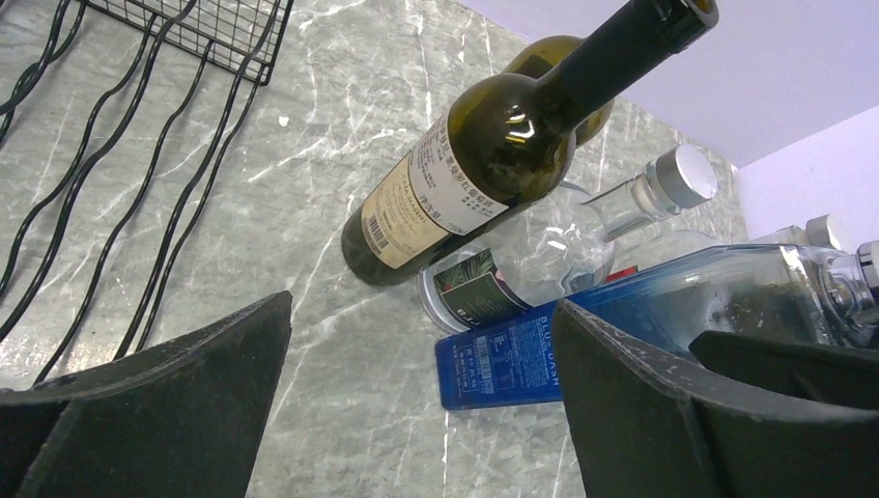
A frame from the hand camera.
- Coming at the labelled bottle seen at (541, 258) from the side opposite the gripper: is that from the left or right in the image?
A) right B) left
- A
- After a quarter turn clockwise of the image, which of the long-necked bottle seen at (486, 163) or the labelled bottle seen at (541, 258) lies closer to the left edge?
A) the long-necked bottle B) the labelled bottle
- B
